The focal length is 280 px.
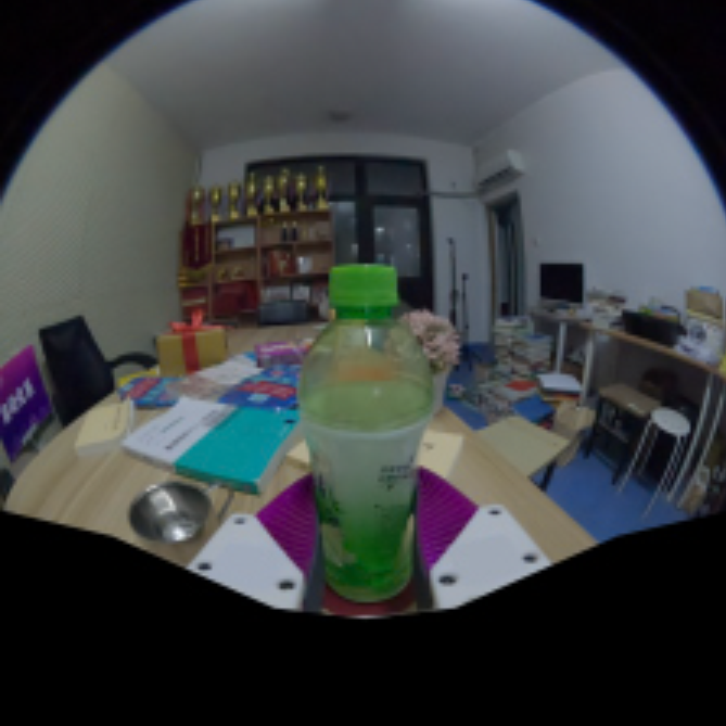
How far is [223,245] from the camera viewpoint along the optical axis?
103.52 inches

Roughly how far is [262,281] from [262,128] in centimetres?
189.9

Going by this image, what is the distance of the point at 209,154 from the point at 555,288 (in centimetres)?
409.1

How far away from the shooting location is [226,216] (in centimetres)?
256.9

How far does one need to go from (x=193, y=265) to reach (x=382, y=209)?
2.24m

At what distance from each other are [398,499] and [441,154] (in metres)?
4.03

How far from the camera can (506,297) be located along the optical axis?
3270mm

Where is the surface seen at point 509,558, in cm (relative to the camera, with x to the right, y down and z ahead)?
(4.5, 6.1, 6.3)

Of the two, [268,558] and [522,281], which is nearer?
[268,558]

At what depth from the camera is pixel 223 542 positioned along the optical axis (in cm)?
7.5

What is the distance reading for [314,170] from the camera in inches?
107.84

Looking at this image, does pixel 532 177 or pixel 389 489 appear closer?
pixel 389 489

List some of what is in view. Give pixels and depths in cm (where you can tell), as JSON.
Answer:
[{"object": "wooden table", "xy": [83, 480]}, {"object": "monitor", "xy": [564, 288], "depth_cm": 190.0}, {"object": "small metal bowl", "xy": [167, 512], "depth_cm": 17.4}, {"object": "bottle", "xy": [366, 437], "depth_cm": 9.0}, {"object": "dark doorway", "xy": [395, 252], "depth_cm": 317.3}, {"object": "teal book", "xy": [242, 447], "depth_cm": 33.4}]

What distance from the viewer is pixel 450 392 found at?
7.688 ft

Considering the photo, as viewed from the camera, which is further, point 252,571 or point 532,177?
point 532,177

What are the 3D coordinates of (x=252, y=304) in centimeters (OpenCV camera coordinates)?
(-117.1, -61.6, 280.7)

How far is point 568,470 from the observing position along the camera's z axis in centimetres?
115.2

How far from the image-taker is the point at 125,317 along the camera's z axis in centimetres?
159.2
